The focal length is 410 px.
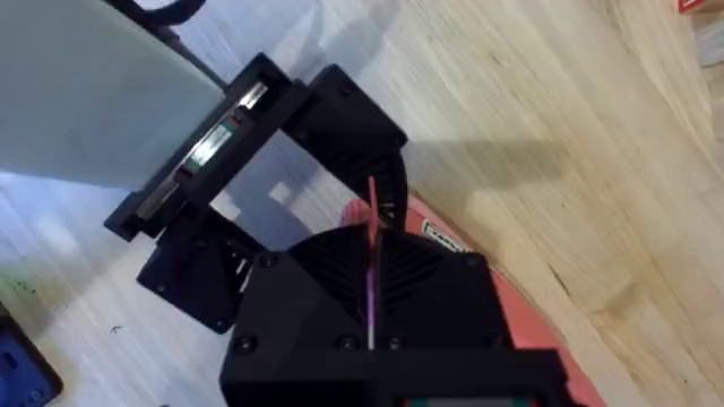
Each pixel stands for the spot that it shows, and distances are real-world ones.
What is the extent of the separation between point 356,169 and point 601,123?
0.699ft

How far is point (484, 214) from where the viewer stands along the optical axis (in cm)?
31.7

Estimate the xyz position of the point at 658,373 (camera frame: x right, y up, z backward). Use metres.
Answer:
(0.227, -0.137, -0.321)

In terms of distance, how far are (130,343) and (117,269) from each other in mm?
62

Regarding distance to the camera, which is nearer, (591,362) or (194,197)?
(194,197)

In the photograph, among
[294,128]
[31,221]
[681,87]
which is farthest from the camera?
[31,221]

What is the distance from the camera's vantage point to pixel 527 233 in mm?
316

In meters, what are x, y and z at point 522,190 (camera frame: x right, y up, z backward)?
(0.118, 0.005, -0.314)

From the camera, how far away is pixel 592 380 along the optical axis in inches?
12.75

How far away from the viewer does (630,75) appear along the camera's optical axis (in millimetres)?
304

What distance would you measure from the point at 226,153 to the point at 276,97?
0.030 meters

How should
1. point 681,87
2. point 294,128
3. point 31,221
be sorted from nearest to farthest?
point 294,128 < point 681,87 < point 31,221

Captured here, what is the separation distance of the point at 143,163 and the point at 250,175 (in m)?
0.165

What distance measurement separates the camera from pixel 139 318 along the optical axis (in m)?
0.336

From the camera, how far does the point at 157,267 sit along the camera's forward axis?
0.189 m

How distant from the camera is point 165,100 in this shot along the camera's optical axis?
142mm

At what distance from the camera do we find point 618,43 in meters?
0.303

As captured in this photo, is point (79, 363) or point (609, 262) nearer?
point (609, 262)

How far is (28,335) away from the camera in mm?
342

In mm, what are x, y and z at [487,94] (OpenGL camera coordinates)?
(90, 77, -310)

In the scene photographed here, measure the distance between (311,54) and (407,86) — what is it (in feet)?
0.251

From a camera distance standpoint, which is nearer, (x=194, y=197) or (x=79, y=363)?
(x=194, y=197)

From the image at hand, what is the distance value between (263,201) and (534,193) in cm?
20.8
